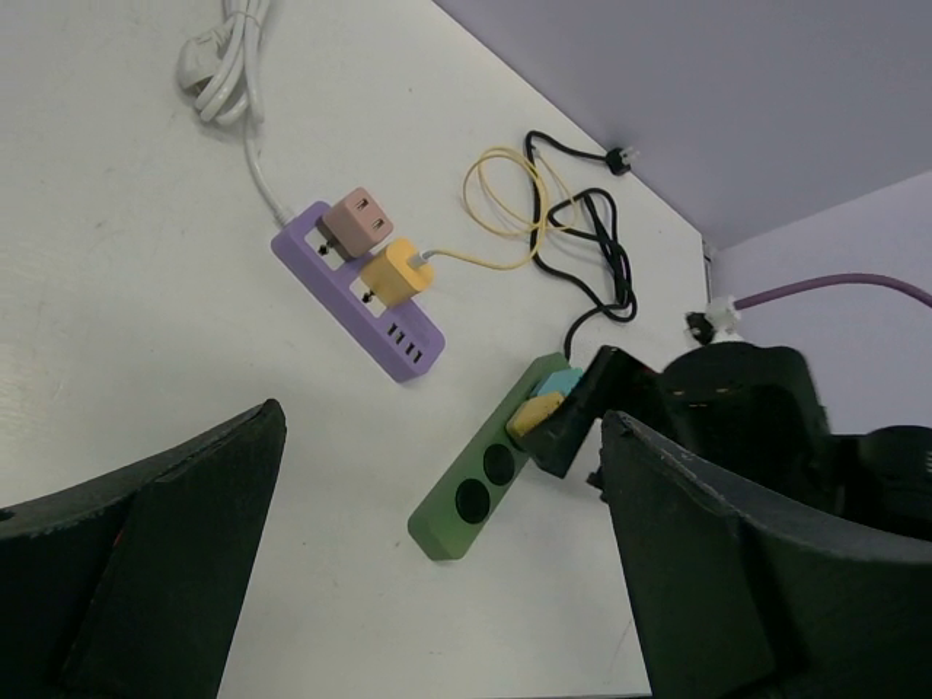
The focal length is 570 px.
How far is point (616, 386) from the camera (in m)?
0.406
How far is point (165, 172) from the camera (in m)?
0.400
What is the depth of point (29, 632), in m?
0.063
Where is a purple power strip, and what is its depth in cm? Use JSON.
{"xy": [402, 341], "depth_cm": 46.5}
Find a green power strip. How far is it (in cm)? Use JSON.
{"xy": [447, 520], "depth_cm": 45.3}
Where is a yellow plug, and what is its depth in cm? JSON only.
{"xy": [393, 277], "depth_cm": 43.4}
